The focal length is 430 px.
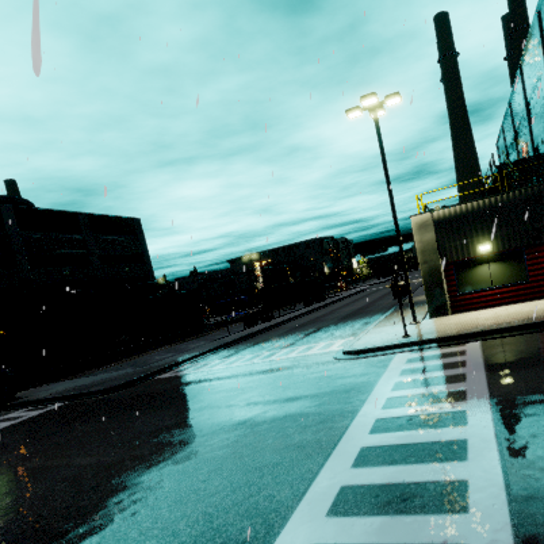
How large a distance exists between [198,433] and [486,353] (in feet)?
27.7

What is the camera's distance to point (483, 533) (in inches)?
167

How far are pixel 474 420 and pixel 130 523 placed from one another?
6.18m

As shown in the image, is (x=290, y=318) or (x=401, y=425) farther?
(x=290, y=318)

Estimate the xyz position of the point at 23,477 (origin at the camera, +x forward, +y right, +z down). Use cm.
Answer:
(1083, -600, 510)

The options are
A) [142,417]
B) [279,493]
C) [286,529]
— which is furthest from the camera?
[142,417]

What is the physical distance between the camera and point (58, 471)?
34.7ft

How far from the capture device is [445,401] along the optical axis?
8.76 metres

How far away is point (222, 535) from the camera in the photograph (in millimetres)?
5684

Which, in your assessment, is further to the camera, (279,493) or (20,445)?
(20,445)

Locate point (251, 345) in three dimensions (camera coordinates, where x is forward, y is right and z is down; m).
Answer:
(28.00, -1.22, 4.97)

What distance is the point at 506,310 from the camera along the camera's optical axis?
17.1m

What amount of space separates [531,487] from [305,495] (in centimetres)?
316

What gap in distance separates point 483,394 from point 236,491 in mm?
5526

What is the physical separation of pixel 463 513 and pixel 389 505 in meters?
1.00

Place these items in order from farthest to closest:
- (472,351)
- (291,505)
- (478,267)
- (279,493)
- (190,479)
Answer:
(478,267) → (472,351) → (190,479) → (279,493) → (291,505)

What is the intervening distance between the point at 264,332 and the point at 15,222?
24.2 meters

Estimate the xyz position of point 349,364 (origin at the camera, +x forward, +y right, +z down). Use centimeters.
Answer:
(1494, 283, 339)

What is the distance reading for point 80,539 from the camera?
21.9ft

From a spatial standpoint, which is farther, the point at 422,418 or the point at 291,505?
the point at 422,418

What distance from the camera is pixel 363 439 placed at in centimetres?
782

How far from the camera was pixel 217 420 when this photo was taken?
38.6 feet

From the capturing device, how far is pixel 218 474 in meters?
7.89
